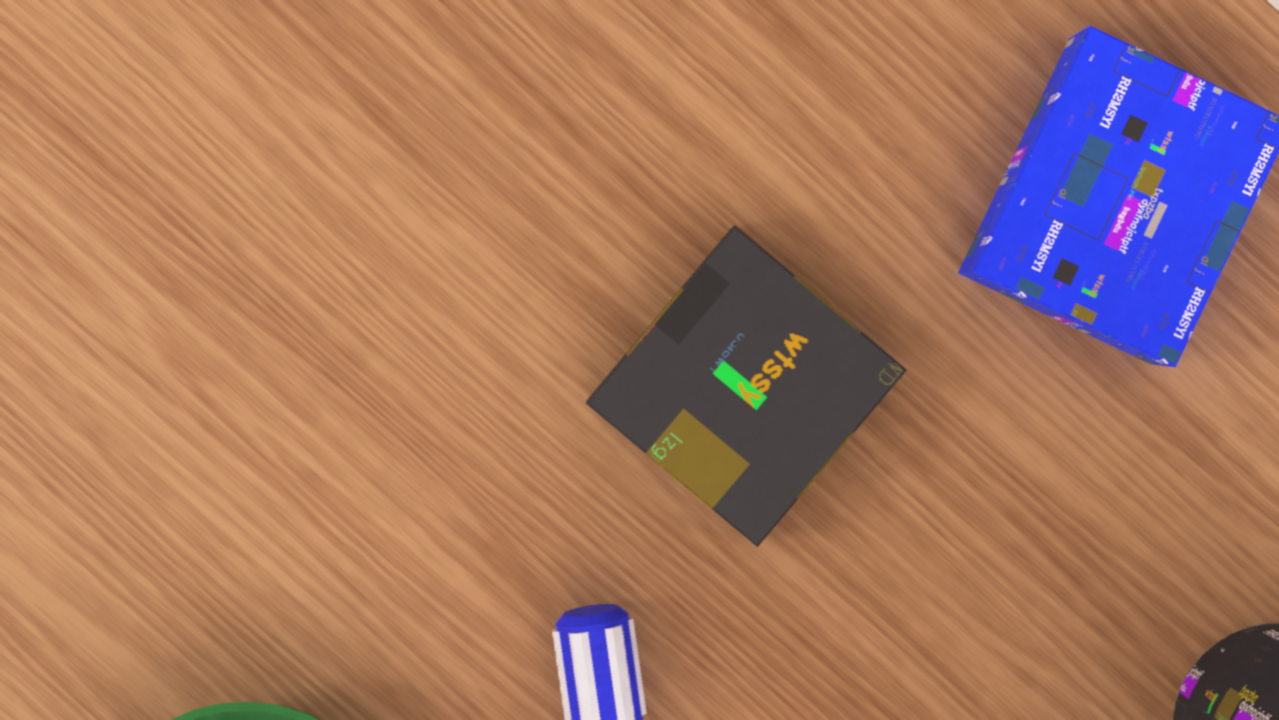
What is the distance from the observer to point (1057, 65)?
57.9 centimetres

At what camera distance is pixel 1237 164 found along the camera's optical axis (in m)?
0.555

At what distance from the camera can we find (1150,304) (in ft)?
1.827

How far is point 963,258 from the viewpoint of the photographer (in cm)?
58.5

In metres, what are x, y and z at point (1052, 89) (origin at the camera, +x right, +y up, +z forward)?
(0.142, 0.093, 0.567)

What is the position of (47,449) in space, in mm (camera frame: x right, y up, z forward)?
(-211, -32, 587)

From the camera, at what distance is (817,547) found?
1.929 ft

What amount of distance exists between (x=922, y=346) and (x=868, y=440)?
0.038 meters

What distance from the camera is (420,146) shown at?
22.96 inches

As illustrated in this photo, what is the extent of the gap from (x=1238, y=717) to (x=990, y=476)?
0.115 meters

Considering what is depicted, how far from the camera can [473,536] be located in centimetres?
58.8

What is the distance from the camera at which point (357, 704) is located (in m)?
0.590

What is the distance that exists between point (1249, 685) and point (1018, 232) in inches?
6.54

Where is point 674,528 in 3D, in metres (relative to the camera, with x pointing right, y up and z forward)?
(0.013, -0.060, 0.588)

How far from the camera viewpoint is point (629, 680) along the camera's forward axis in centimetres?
56.7

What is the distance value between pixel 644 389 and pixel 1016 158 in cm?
15.3

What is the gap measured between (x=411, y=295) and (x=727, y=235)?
116 mm

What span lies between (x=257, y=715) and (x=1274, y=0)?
0.992 meters
